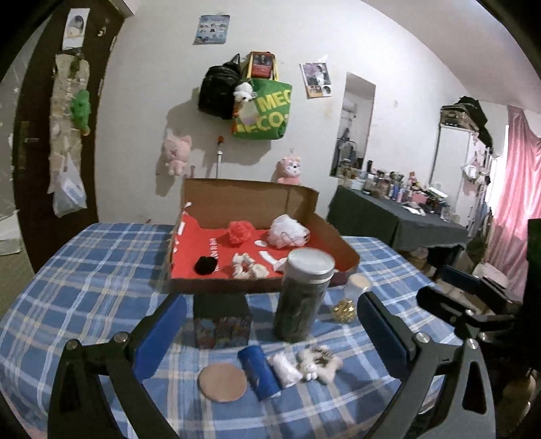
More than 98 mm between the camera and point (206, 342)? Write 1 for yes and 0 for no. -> 1
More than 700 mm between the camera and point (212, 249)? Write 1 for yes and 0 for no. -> 0
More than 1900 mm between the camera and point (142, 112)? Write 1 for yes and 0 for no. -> 0
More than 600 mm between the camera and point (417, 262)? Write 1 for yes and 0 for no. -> 1
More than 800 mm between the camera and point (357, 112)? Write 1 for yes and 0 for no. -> 1
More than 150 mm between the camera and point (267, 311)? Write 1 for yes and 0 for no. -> 1
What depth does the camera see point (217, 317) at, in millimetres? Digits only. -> 214
